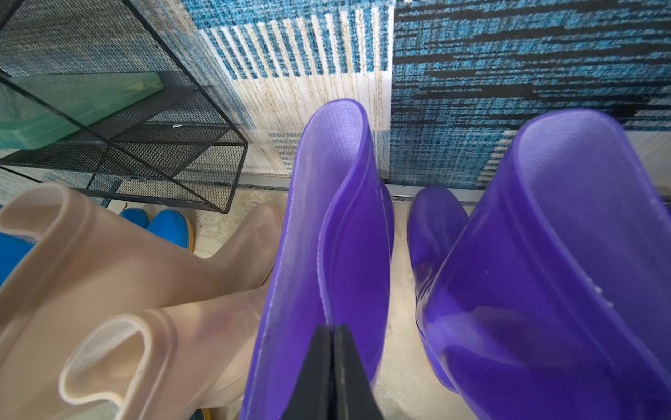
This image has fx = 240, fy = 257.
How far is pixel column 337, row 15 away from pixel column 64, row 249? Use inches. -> 10.8 inches
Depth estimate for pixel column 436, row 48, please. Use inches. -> 9.3 inches
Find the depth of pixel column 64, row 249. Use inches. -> 5.8 inches
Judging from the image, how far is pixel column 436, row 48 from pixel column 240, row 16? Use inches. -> 8.0 inches
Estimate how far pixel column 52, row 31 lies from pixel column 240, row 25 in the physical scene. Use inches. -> 10.1 inches
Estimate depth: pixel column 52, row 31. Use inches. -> 11.6 inches
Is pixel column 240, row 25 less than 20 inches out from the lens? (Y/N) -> Y
